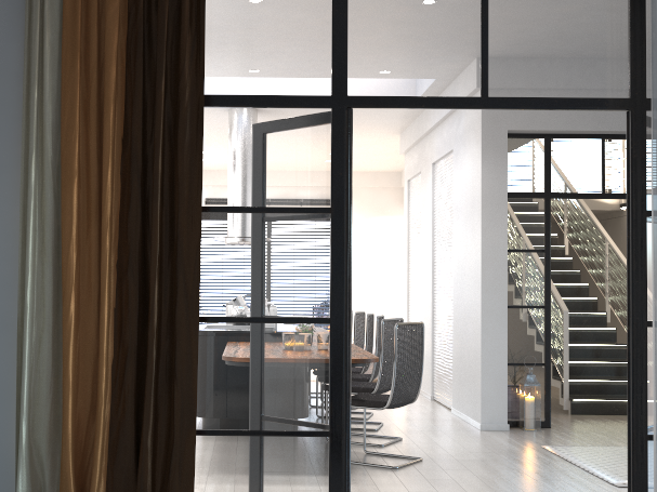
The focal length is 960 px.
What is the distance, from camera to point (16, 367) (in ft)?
13.3

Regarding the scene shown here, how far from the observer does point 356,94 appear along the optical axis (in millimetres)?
4529

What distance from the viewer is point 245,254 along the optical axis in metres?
4.45

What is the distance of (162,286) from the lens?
13.4 ft

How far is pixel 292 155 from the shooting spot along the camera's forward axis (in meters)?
4.49

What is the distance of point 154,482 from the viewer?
4.01m

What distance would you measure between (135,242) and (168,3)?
1.05 m

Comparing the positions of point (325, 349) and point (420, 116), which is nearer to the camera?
point (325, 349)

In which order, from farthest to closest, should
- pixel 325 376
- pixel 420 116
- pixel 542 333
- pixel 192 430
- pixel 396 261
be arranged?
pixel 396 261, pixel 420 116, pixel 542 333, pixel 325 376, pixel 192 430

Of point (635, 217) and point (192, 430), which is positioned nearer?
point (192, 430)

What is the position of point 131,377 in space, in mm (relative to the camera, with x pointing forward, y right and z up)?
(4051, -843, -566)

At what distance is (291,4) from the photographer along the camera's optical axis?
4525 mm

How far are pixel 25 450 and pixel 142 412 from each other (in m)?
0.52

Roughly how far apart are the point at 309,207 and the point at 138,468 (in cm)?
142

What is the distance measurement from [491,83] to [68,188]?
79.3 inches

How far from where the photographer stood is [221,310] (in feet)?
14.5

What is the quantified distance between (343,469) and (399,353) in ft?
7.97

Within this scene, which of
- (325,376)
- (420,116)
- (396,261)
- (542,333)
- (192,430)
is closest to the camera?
(192,430)

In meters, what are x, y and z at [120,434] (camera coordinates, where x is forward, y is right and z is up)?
(4.04, -0.89, -0.81)

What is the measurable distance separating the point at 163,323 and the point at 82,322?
0.36 metres

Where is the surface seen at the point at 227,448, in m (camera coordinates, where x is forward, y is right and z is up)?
(4.40, -0.47, -0.94)

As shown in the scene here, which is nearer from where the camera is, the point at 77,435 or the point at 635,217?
the point at 77,435

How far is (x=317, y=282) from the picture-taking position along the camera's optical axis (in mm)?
4476
